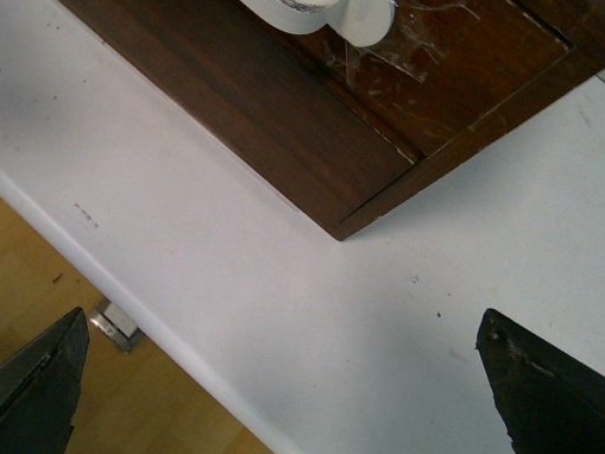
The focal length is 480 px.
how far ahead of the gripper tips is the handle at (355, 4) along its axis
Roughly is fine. Around 13 cm to go.
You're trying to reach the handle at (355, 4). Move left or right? That's right.
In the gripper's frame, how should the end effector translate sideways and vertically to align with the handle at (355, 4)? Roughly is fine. It's 4 cm to the right and 5 cm up.
